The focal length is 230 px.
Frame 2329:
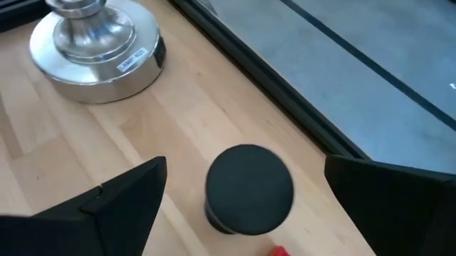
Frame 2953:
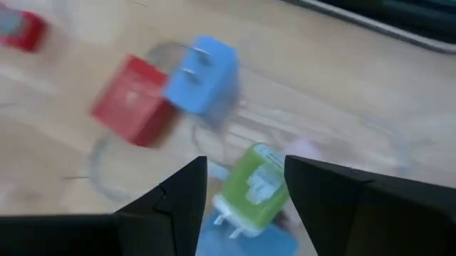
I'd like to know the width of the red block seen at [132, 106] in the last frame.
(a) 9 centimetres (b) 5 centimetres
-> (b)
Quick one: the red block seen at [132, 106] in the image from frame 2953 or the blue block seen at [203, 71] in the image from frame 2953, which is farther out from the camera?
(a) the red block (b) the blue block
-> (a)
